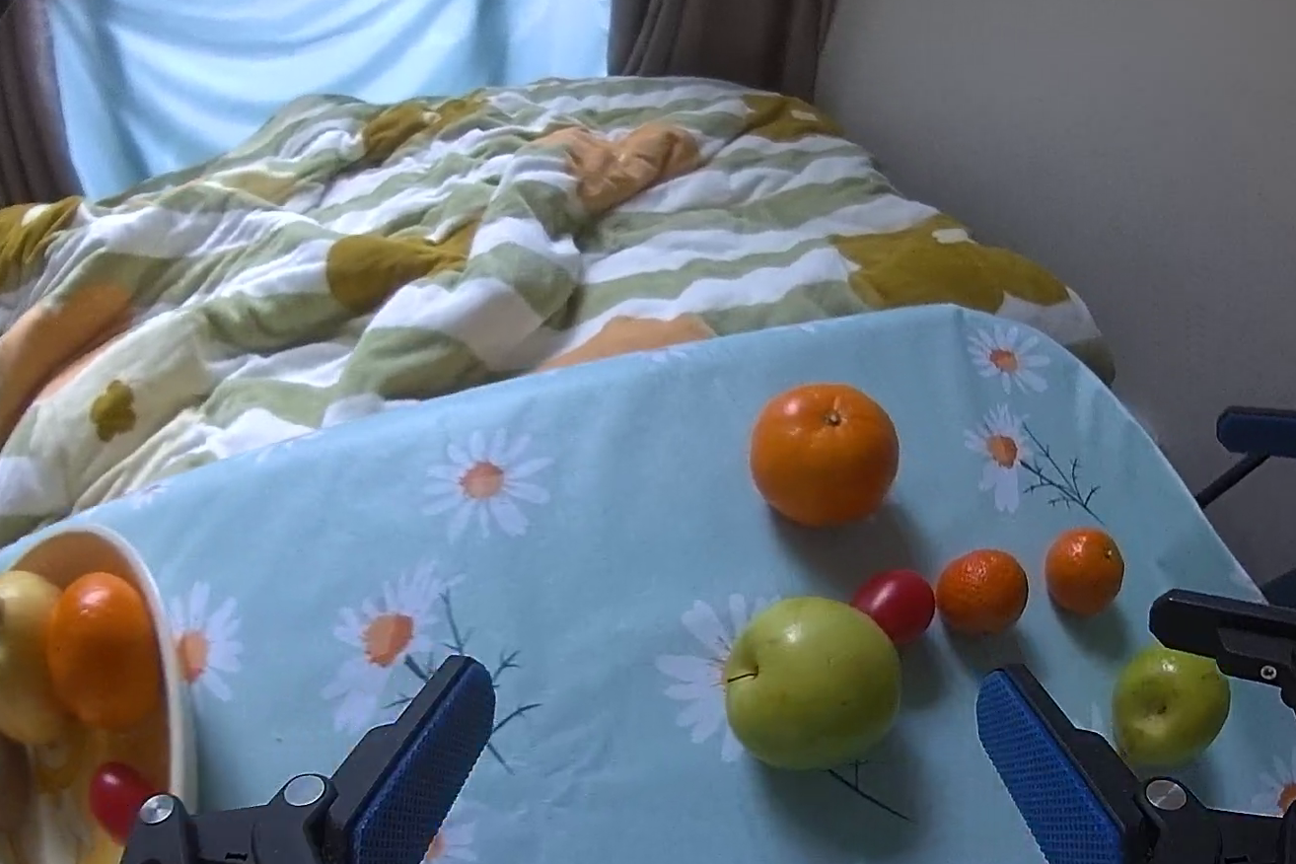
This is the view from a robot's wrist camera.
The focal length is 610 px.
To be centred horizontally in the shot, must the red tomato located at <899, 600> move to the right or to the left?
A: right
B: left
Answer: B
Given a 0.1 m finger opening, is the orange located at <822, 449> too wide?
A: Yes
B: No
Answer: B
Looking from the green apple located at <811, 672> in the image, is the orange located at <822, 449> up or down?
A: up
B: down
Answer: A
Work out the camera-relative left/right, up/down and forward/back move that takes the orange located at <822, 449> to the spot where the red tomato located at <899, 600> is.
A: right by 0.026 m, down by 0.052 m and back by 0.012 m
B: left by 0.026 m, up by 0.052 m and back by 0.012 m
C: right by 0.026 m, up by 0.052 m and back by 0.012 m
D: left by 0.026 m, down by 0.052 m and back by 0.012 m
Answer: A
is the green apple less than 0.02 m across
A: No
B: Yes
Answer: A
